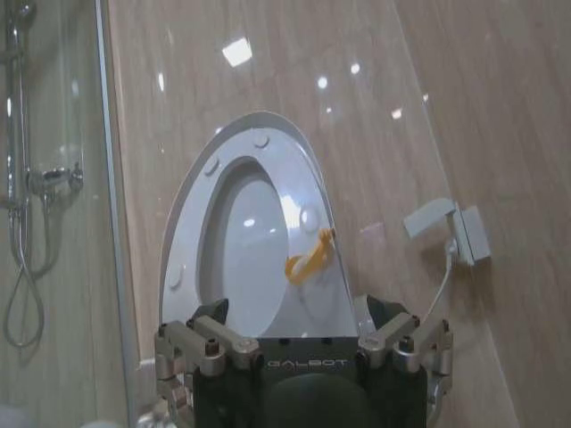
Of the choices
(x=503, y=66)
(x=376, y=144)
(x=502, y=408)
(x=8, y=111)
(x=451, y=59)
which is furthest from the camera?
(x=8, y=111)

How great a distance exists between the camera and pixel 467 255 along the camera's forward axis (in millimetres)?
602

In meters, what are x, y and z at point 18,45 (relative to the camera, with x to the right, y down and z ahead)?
(-1.204, -0.574, 1.279)

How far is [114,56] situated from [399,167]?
3.688ft

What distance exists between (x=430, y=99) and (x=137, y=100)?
0.997 meters

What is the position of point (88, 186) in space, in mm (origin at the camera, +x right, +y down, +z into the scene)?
(-735, -88, 1051)

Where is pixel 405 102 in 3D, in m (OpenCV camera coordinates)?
(0.325, -0.244, 0.816)

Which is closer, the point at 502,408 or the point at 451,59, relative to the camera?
the point at 451,59

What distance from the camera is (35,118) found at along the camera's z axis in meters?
1.216

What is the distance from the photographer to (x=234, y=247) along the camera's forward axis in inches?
24.08

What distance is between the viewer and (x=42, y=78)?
4.021 ft

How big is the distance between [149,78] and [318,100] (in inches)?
25.89

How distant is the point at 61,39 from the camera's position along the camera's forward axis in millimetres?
1220

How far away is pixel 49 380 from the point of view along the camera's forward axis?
39.88 inches

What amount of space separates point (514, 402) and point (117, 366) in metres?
1.071

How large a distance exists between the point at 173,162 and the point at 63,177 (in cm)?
45.6

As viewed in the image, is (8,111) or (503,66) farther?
(8,111)

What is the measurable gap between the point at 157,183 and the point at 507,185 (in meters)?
0.978

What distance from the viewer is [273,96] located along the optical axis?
0.929 m

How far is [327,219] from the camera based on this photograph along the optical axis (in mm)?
487

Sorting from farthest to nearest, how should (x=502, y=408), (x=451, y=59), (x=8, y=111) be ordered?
1. (x=8, y=111)
2. (x=502, y=408)
3. (x=451, y=59)

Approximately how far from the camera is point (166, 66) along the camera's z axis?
1068 millimetres

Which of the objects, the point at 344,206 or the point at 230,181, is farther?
the point at 344,206
